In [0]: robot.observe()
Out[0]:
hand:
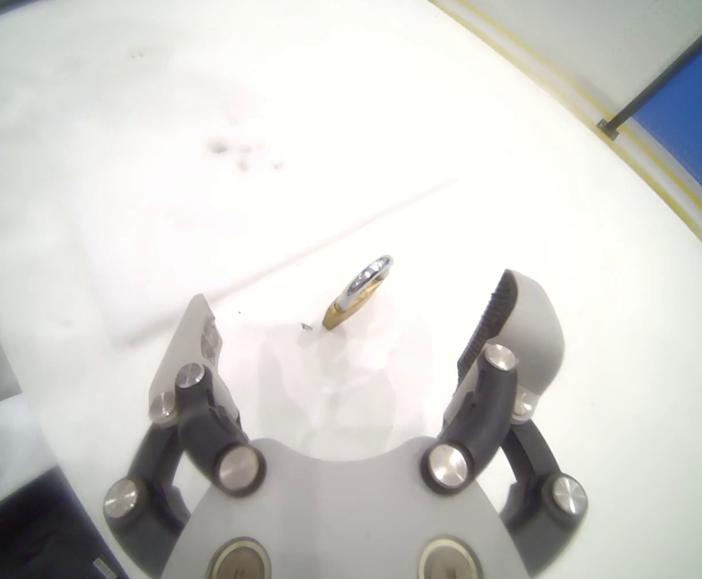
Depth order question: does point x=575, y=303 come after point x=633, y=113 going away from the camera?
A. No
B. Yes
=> A.
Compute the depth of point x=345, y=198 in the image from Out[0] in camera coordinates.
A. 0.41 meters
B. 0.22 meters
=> B.
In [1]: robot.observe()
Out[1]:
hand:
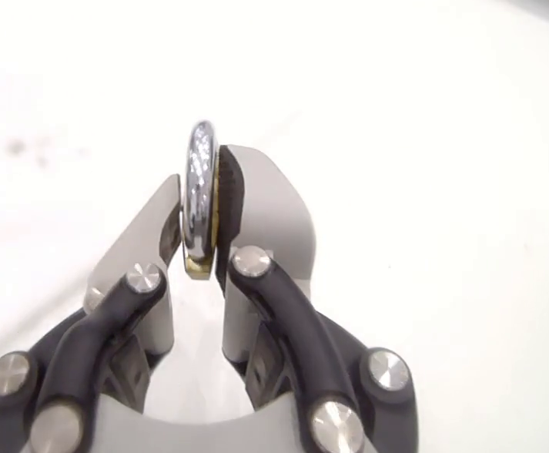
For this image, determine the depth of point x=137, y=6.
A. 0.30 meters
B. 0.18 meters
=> A.
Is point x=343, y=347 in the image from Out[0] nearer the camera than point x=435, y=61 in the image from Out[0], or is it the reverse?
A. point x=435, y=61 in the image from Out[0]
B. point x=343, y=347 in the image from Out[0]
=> B.
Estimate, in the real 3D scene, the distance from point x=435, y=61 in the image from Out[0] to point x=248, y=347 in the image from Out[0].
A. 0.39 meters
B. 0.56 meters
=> A.
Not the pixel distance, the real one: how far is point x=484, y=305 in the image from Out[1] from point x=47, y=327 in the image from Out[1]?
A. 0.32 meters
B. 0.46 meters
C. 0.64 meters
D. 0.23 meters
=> D.
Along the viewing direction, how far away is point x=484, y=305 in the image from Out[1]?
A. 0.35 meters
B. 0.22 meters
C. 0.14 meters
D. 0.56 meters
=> B.
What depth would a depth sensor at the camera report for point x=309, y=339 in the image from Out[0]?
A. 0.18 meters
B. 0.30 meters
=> A.
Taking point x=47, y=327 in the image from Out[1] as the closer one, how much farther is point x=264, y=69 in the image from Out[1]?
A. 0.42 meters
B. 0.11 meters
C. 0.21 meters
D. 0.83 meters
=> B.
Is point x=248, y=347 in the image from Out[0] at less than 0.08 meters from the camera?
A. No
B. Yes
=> A.
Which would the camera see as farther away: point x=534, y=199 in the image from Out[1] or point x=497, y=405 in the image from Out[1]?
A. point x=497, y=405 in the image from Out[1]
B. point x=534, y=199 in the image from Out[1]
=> B.
